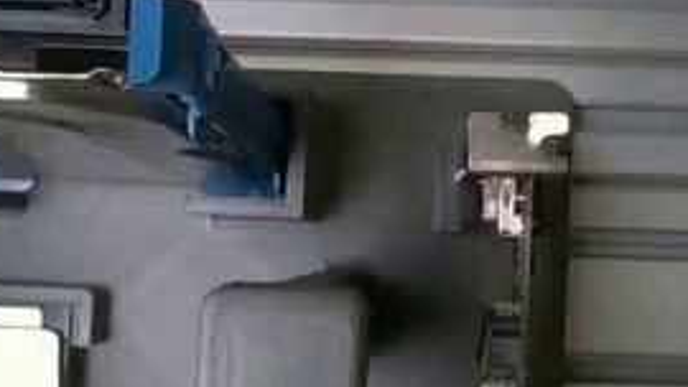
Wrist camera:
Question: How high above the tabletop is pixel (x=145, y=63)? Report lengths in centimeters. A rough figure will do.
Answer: 17

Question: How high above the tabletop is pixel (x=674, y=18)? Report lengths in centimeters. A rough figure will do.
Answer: 0

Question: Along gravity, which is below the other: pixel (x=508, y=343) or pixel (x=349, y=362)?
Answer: pixel (x=508, y=343)

